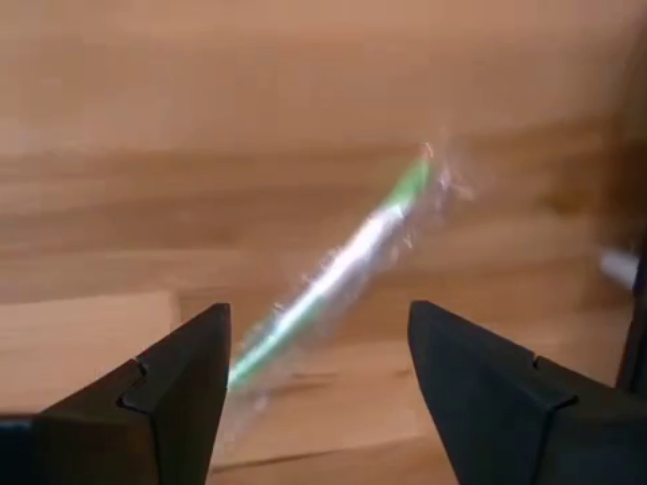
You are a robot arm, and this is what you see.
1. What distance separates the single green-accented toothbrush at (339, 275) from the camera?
0.168 meters
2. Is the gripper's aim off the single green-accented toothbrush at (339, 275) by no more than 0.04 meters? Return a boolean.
true
